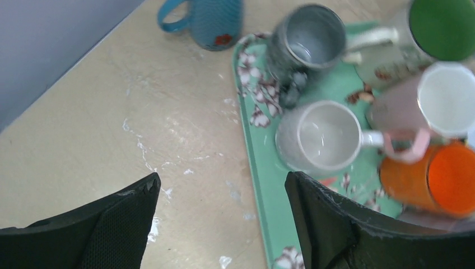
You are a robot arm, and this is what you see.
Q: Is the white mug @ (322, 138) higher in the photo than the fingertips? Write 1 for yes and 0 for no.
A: 1.
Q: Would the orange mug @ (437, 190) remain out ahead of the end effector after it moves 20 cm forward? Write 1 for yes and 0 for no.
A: 0
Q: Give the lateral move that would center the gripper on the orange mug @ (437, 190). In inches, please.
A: The sideways correction needed to align the end effector with the orange mug @ (437, 190) is 11.1 in right.
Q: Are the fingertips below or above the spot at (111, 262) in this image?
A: In the image, the fingertips are above the spot at (111, 262).
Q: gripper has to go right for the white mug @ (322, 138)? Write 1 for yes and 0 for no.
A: 1
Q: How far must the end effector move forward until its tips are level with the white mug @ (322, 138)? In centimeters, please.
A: To be level with the white mug @ (322, 138), the gripper must still advance 13.2 cm.
